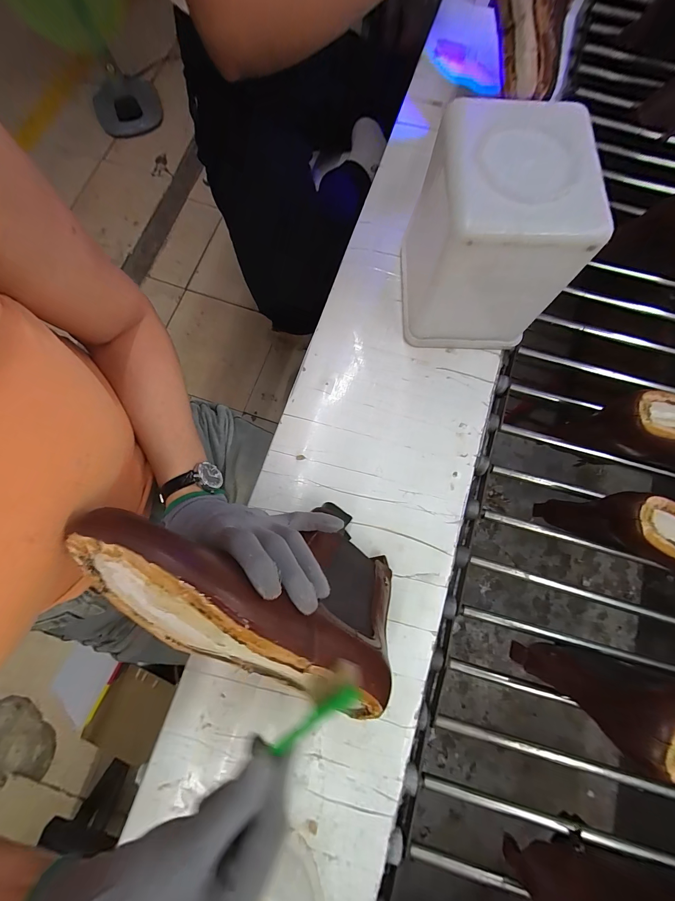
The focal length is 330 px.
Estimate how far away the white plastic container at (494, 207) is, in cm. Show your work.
Edges: (507, 100), (507, 349)
Real size ≈ 26.7 cm
Apparent size = 349 - 100 = 249 px
Depth = focal length * real size / apparent size = 330 * 26.7 / 249 = 35.4 cm
